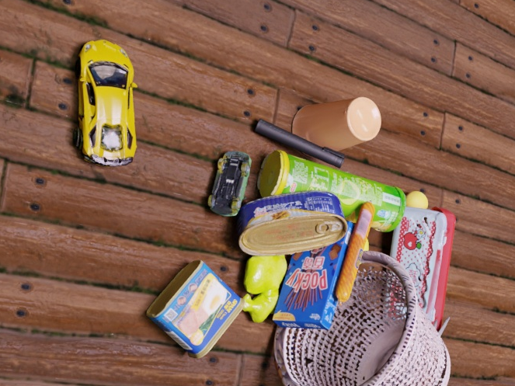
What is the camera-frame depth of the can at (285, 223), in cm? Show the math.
Opposite edges: (237, 230), (344, 218)
True size parallel to the image plane ~ 14.7 cm
Size in the image = sqrt((344 - 237)**2 + (230 - 218)**2) = 108 px
Focal length ~ 710 px
Depth = focal length * true size / size in the image = 710 * 14.7 / 108 = 96.6 cm
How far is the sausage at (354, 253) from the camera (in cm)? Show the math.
Opposite edges: (371, 202), (341, 303)
True size parallel to the image plane ~ 14.4 cm
Size in the image = sqrt((371 - 341)**2 + (303 - 202)**2) = 105 px
Depth = focal length * true size / size in the image = 710 * 14.4 / 105 = 97.4 cm
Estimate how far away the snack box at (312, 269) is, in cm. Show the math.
Opposite edges: (348, 221), (326, 329)
True size parallel to the image plane ~ 15.3 cm
Size in the image = sqrt((348 - 326)**2 + (329 - 221)**2) = 110 px
Depth = focal length * true size / size in the image = 710 * 15.3 / 110 = 98.8 cm
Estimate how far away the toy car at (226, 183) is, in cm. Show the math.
Opposite edges: (238, 151), (221, 215)
True size parallel to the image plane ~ 8.9 cm
Size in the image = sqrt((238 - 221)**2 + (215 - 151)**2) = 66 px
Depth = focal length * true size / size in the image = 710 * 8.9 / 66 = 95.7 cm
